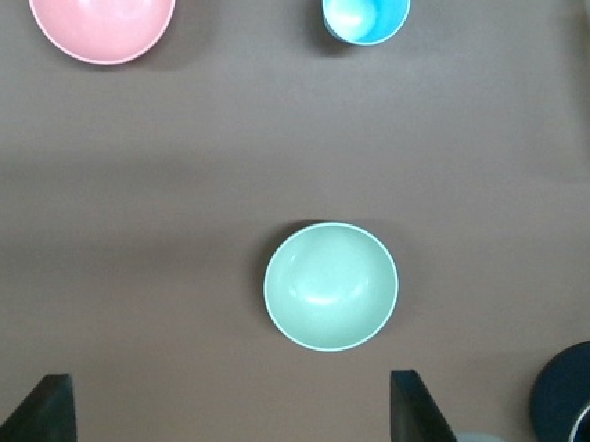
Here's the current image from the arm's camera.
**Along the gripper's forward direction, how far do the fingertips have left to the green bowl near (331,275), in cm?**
40.1 cm

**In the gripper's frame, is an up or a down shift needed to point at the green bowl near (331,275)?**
down

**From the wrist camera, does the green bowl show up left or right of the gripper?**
right

